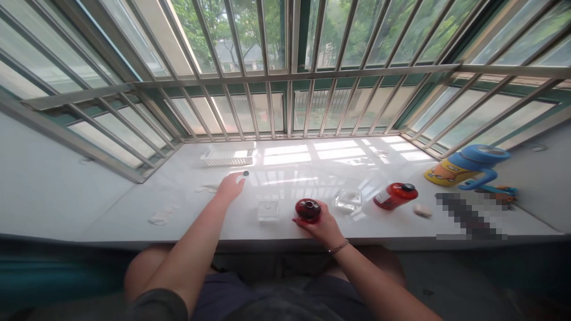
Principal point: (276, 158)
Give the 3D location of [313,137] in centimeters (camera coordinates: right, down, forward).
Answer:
(23.4, -17.5, 86.2)

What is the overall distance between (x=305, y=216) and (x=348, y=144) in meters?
0.61

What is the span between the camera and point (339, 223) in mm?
500

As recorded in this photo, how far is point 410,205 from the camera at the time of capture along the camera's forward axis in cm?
46.8

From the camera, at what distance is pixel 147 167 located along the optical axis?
70.8 cm

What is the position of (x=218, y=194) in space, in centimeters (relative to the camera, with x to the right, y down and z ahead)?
(-18.9, 15.5, 44.7)

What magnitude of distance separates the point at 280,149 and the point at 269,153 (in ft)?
0.22

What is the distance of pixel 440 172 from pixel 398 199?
0.948 ft

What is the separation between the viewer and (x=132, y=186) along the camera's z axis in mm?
615

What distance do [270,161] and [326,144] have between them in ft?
1.17

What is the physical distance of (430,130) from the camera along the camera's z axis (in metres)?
0.72

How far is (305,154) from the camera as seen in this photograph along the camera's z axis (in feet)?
2.45

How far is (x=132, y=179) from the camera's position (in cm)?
63.5

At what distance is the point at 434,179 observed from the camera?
21.87 inches

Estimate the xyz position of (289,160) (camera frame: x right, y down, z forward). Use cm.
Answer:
(7.0, 1.4, 71.9)

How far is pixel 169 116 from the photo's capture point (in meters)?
0.79

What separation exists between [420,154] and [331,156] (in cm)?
46.8

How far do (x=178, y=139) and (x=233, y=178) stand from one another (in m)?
0.68
